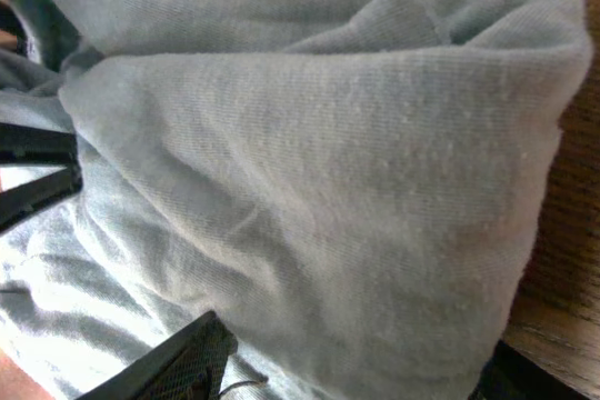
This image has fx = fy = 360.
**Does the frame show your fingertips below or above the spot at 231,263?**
below

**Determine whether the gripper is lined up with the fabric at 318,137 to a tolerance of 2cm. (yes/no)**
no

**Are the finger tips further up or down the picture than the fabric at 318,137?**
down

